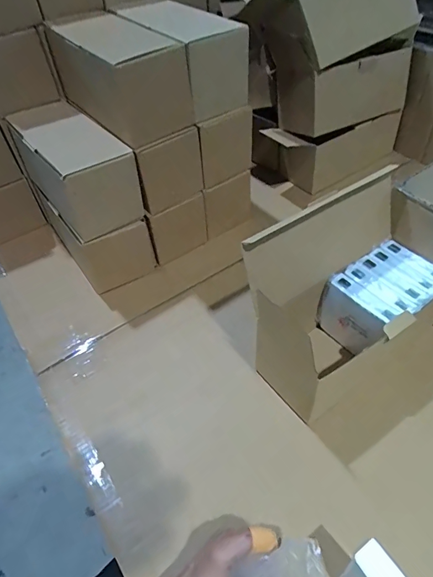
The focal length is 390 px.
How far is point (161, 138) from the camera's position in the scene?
1.627 feet

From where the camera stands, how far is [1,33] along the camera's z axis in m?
0.519

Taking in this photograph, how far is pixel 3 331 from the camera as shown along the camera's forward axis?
154.9 centimetres

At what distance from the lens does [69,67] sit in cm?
54.5

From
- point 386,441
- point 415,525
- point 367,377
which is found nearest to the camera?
point 415,525

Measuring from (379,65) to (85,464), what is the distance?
28.00 inches

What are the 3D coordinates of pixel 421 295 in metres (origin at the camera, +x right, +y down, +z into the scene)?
(0.220, 0.007, 0.423)

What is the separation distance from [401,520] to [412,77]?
0.681m

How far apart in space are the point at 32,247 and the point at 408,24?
0.732 metres

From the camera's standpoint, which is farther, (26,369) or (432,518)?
(26,369)

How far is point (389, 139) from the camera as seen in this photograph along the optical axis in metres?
0.742

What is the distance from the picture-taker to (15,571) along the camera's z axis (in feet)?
3.314

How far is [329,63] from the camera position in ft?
1.889

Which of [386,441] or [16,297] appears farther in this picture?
[16,297]

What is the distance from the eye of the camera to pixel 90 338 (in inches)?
20.82

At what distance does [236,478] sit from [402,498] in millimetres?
160

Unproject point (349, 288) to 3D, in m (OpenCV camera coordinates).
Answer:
(0.147, 0.000, 0.435)

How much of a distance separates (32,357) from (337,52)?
599mm

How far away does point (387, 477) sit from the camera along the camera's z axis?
0.391 m

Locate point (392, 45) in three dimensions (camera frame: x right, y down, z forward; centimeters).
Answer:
(28.2, -39.0, 62.9)

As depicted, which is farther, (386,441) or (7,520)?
(7,520)

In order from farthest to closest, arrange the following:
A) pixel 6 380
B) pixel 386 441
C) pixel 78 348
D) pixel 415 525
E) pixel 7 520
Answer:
pixel 6 380
pixel 7 520
pixel 78 348
pixel 386 441
pixel 415 525

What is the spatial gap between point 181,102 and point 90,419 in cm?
39.5
